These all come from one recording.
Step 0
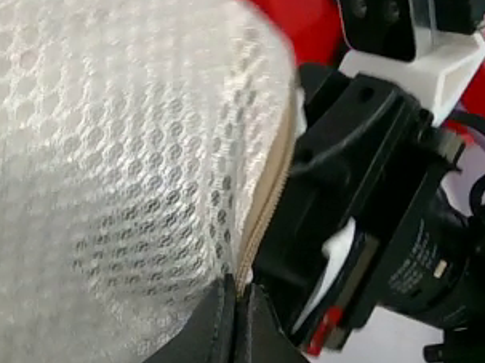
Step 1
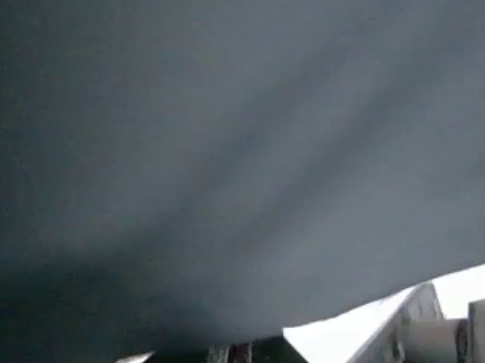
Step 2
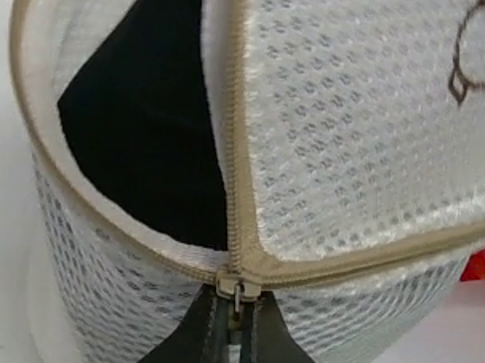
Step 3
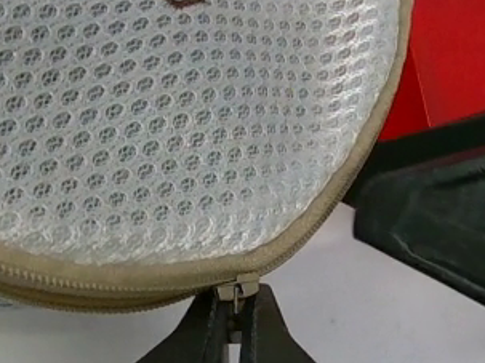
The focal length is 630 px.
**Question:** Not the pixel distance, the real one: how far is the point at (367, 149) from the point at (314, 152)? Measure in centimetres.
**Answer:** 1.7 centimeters

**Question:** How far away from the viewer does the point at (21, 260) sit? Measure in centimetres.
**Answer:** 10.2 centimeters

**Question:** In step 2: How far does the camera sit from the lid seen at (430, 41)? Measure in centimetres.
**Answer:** 14.5 centimeters

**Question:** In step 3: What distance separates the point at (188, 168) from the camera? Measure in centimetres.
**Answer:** 12.4 centimeters

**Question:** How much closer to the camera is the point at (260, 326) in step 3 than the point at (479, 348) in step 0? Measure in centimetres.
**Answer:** 19.0 centimeters

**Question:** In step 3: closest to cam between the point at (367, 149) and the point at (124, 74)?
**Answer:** the point at (124, 74)

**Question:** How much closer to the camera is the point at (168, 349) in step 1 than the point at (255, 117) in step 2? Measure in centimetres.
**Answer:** 2.5 centimeters

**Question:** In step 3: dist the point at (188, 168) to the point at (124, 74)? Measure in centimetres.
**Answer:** 2.1 centimeters

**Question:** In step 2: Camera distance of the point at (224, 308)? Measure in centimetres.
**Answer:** 12.2 centimeters

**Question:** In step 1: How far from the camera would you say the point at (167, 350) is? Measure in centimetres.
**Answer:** 9.8 centimeters

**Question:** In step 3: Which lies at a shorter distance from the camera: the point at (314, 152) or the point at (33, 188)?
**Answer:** the point at (33, 188)

